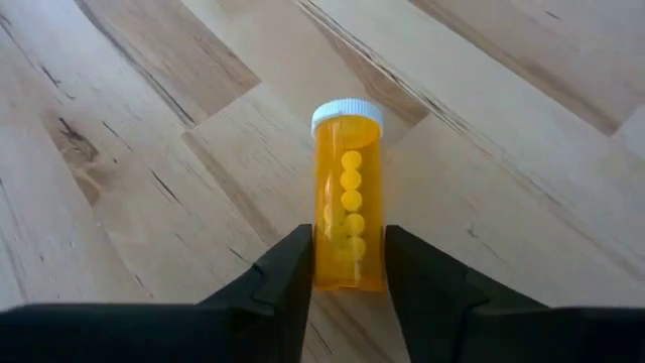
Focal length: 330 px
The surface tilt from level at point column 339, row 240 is 14°.
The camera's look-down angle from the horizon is 66°.
